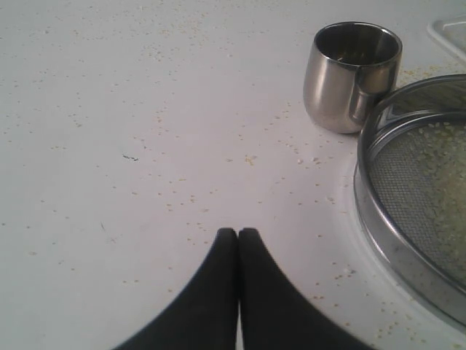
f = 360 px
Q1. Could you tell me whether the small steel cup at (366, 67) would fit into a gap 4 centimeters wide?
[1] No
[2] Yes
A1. [1] No

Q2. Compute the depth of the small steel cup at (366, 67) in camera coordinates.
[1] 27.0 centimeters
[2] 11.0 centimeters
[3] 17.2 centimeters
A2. [1] 27.0 centimeters

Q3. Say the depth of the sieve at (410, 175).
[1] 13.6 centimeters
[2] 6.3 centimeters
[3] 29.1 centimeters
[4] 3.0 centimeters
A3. [3] 29.1 centimeters

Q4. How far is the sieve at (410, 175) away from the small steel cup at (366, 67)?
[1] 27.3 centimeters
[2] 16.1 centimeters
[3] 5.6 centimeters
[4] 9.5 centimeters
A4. [4] 9.5 centimeters

